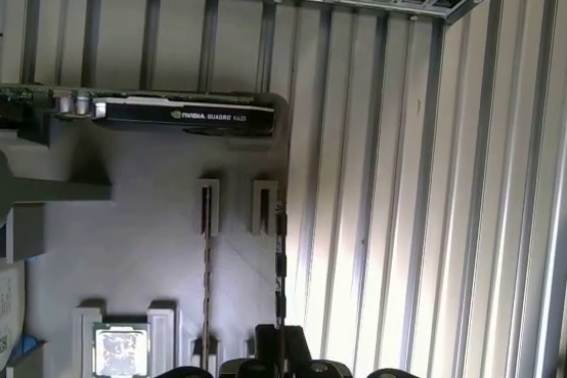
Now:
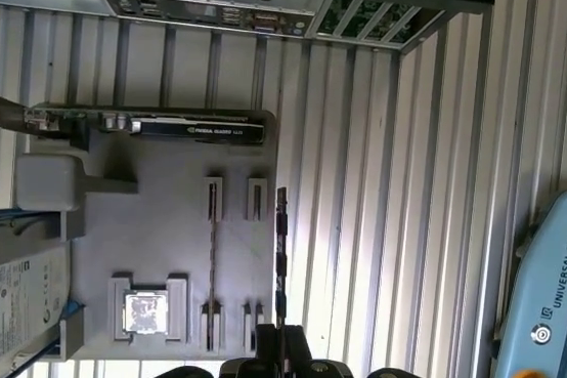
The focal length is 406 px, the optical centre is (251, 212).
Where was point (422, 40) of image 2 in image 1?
[475, 3]
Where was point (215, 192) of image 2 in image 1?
[210, 198]
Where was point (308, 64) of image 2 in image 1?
[328, 35]
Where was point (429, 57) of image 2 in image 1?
[479, 28]
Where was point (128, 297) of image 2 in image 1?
[99, 333]
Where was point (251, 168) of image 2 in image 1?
[257, 167]
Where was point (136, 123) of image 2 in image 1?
[101, 105]
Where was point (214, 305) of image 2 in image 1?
[209, 343]
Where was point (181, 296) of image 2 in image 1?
[167, 331]
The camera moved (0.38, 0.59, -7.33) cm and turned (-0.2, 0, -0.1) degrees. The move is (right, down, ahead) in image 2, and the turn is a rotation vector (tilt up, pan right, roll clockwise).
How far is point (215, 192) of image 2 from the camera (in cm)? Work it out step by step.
In image 1: (210, 198)
Lens distortion: small
Corrected for the turn = (210, 198) rotated by (0.2, 0, 0.1) degrees = (210, 197)
Shift in x = 210 - 215 = -5 px, too small to triangulate
Depth ≈ 32.7 cm
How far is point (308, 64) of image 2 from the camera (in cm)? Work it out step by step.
In image 1: (328, 35)
Lens distortion: small
Corrected for the turn = (328, 35) rotated by (0.2, 0, 0.1) degrees = (328, 33)
Shift in y = 33 - 64 = -31 px
Pixels from centre = 33 - 212 = -179 px
Depth = (focal length · move down - pixels from centre · move ahead) / shift = (406 · 0.59 - (-179) · (-7.33)) / (-31) = (239.54 - 1312.07) / (-31) = -1072.53 / (-31) = 34.6 cm
